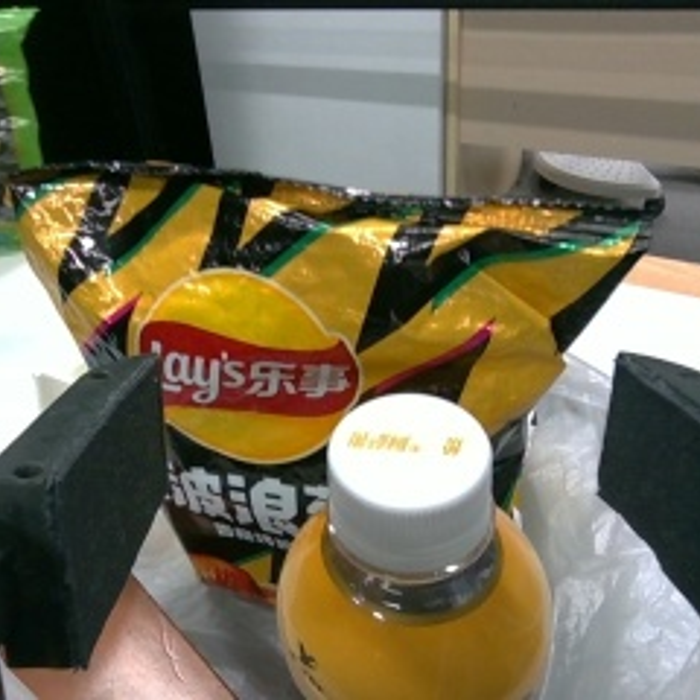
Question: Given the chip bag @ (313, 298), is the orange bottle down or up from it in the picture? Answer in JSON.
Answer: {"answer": "down"}

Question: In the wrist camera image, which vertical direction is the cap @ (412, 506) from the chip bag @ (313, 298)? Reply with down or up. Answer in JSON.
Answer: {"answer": "down"}

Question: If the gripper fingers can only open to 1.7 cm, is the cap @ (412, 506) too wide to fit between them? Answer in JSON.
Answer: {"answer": true}

